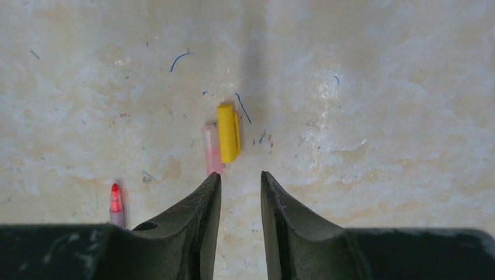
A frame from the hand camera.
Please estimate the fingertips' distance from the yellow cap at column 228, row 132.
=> It's 4.2 cm.
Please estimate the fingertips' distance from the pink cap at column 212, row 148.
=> It's 4.7 cm.
